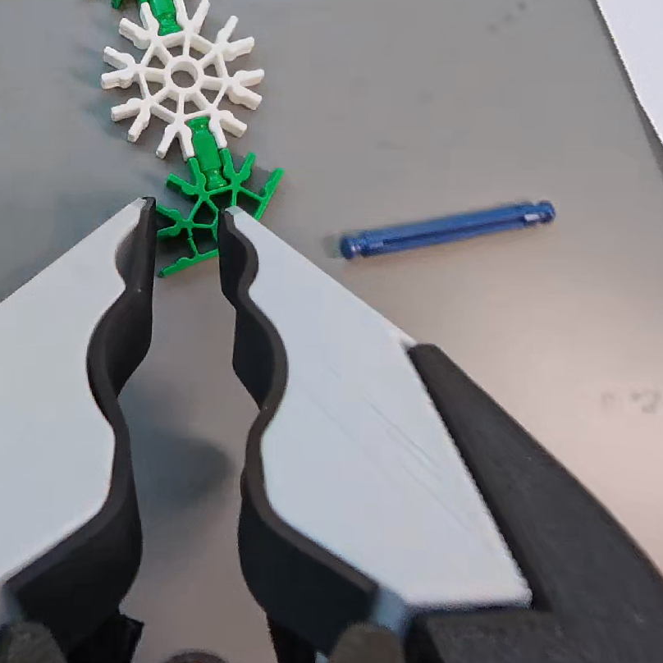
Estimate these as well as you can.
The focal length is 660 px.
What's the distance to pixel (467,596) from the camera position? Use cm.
7 centimeters
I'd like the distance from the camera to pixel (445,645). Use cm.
7 centimeters
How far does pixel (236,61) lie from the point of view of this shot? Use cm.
16 centimeters
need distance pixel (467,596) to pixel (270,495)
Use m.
0.02 meters
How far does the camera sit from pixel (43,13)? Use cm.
14 centimeters
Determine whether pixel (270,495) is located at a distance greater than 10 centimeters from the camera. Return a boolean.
False
